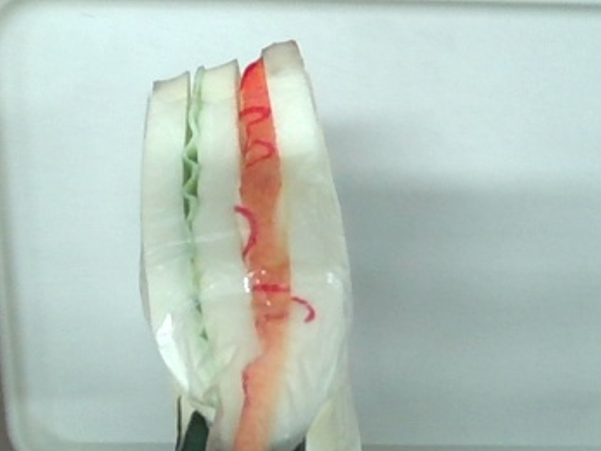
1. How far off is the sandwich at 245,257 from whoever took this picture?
About 5.9 inches.
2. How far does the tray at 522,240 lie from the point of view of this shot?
About 14.1 inches.
